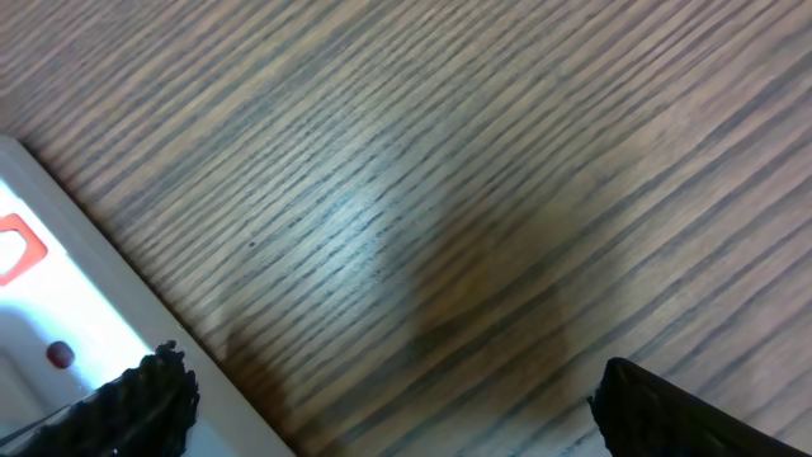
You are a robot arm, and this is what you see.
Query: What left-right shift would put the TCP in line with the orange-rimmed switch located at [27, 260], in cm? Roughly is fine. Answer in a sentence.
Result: The horizontal offset in the image from the tool tip to the orange-rimmed switch located at [27, 260] is 9 centimetres left.
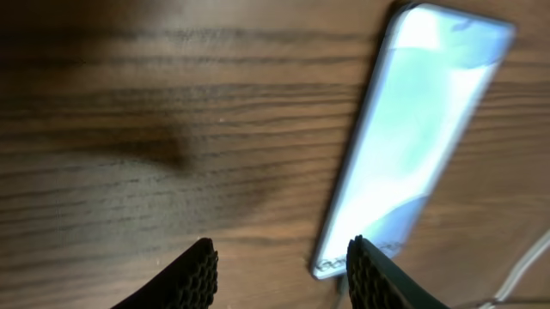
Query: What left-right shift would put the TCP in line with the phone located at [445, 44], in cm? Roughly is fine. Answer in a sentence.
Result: The horizontal offset in the image from the tool tip to the phone located at [445, 44] is 7 centimetres right.
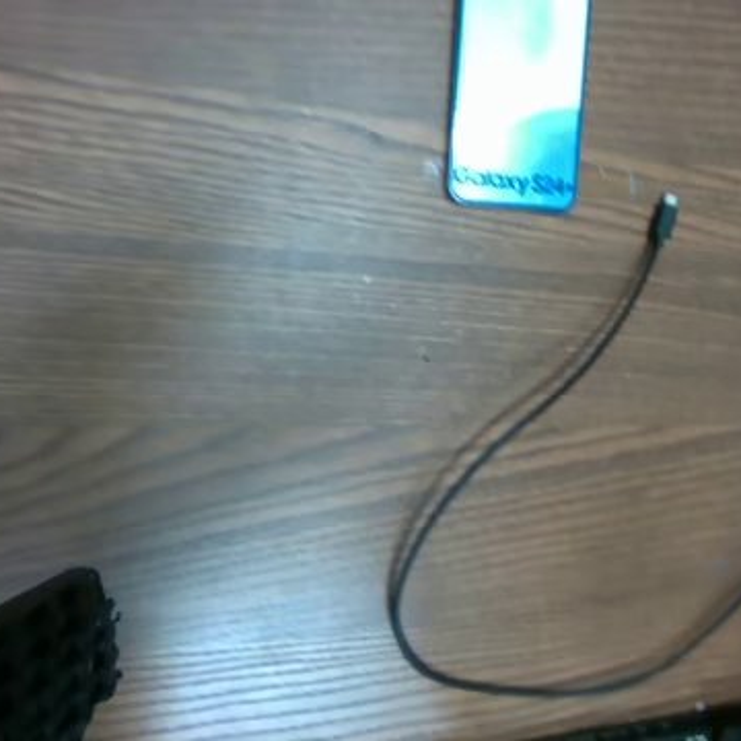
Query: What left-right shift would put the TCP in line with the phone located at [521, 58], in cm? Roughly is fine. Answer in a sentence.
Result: The horizontal offset in the image from the tool tip to the phone located at [521, 58] is 5 centimetres right.
